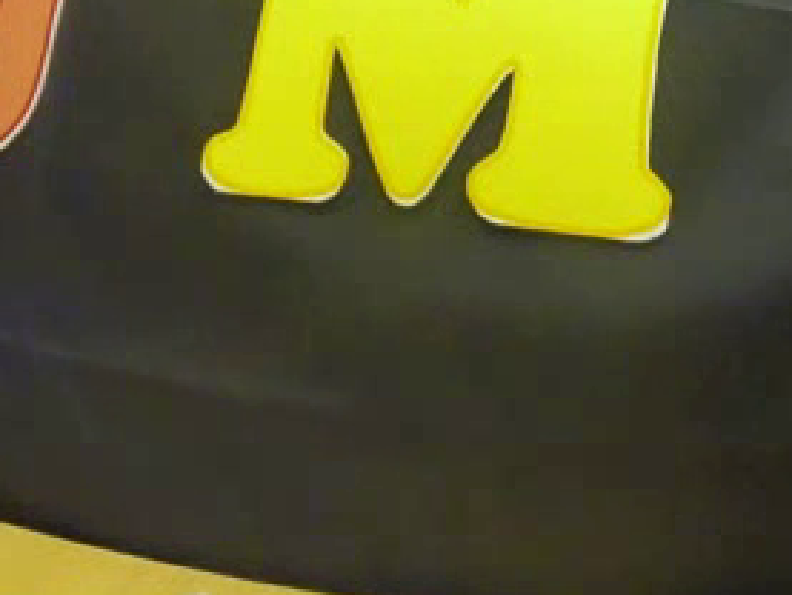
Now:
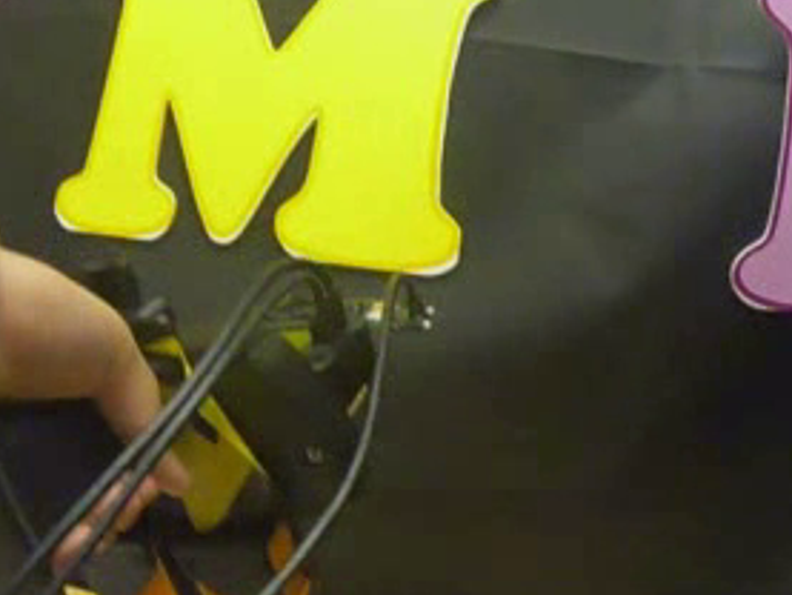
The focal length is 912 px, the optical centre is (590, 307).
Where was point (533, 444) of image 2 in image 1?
[731, 410]
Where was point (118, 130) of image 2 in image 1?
[276, 80]
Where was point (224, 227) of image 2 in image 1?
[407, 188]
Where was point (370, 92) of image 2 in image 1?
[571, 45]
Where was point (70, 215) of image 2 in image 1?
[219, 175]
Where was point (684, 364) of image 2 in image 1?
out of view
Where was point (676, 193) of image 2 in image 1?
out of view
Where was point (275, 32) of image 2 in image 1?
out of view
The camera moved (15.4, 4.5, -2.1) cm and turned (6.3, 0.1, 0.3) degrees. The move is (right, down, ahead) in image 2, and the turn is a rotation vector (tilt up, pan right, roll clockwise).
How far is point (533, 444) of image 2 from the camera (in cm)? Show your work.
In image 1: (731, 410)
Lens distortion: too large to triangulate
Depth by eye ≈ 70.8 cm
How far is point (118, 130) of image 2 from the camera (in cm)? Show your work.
In image 1: (276, 80)
Lens distortion: too large to triangulate
Depth by eye ≈ 68.0 cm
